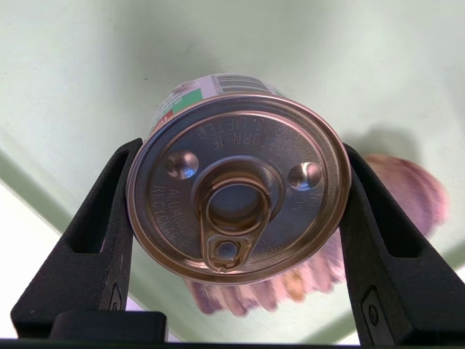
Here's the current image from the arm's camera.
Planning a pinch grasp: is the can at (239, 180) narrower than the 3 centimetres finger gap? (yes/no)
no

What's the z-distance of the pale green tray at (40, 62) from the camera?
17.2 centimetres

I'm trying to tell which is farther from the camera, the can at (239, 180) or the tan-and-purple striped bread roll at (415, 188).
the tan-and-purple striped bread roll

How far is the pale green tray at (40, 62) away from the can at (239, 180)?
13.6 centimetres

